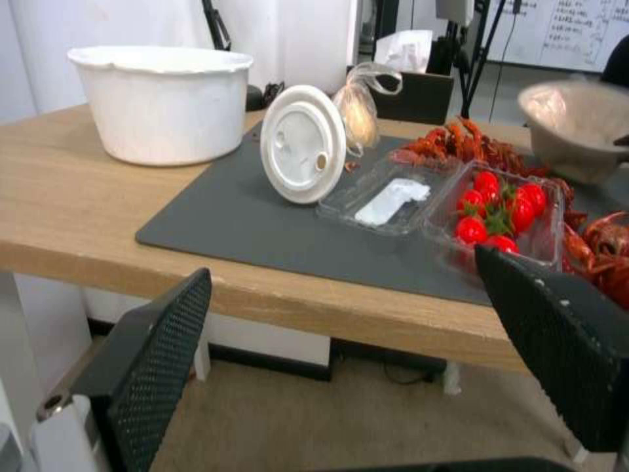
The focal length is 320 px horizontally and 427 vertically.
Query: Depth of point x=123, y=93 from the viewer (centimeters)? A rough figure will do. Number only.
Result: 36
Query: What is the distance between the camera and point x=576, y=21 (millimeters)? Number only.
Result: 2226
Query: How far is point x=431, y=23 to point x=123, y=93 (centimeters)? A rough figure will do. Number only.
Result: 261
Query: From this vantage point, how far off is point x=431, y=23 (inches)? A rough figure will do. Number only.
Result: 96
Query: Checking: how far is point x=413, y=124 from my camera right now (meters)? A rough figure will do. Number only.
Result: 0.70
